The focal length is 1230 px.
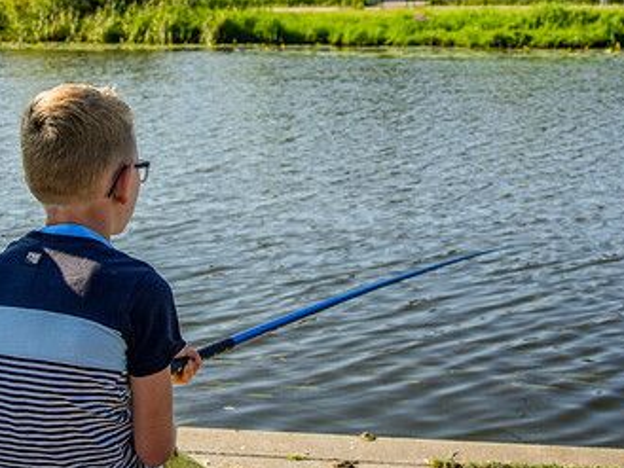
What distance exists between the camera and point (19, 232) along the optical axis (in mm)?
9155

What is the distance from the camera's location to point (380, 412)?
18.1 feet

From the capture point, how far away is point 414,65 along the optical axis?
27347 millimetres

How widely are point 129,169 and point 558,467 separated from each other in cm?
212

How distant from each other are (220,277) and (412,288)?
1.25 metres

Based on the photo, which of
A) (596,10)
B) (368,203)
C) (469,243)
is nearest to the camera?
(469,243)

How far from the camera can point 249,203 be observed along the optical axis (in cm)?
1055

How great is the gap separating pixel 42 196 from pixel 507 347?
424cm

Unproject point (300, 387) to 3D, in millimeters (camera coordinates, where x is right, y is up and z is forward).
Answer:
(-55, -732, 5853)

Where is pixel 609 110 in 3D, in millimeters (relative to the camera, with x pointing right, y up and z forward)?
(4189, 1735, 17412)

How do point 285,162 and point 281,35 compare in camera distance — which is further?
point 281,35

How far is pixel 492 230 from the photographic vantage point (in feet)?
30.7

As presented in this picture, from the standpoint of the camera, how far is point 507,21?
33408 millimetres

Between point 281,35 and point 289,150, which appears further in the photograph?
point 281,35

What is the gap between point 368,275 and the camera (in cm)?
798

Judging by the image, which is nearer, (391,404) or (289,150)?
(391,404)

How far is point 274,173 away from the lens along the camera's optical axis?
40.2 ft

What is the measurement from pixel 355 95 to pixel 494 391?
1503cm

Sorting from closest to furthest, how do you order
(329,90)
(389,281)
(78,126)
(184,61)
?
1. (78,126)
2. (389,281)
3. (329,90)
4. (184,61)

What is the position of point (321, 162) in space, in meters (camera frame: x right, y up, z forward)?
(0.10, 0.76, 13.07)

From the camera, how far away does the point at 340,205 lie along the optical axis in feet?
34.4

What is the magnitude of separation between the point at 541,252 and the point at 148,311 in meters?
6.51

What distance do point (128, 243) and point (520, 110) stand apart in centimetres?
984
